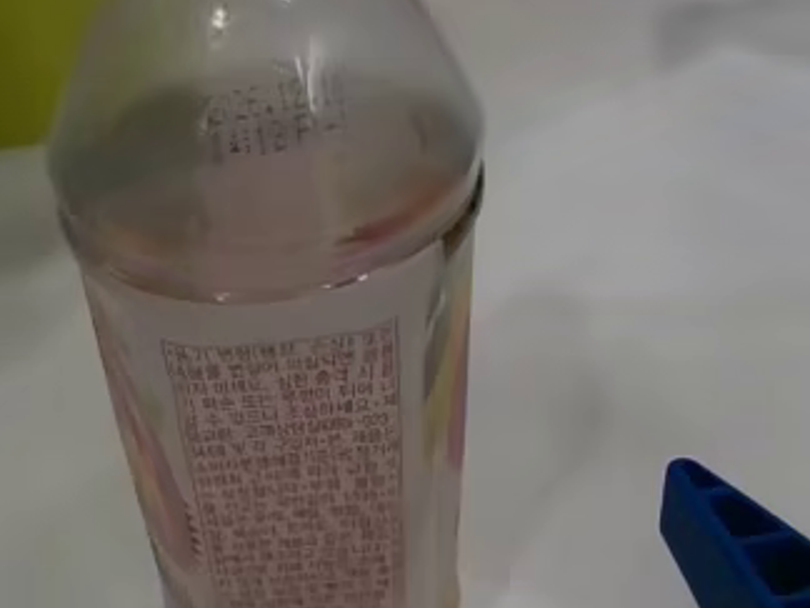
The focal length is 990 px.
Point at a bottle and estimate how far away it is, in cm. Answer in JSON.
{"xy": [271, 191], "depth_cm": 12.8}
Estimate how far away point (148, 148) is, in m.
0.130
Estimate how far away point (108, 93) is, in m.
0.134
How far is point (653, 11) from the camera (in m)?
0.503
